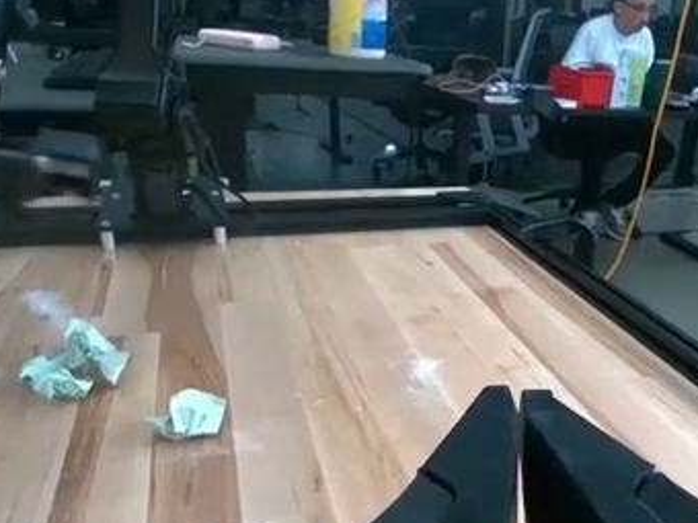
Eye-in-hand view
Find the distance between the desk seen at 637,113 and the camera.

8.2 ft

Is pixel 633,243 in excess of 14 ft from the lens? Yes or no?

no

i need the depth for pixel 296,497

1.1 ft

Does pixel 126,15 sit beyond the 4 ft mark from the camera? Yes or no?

no

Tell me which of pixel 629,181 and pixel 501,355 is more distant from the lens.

pixel 629,181

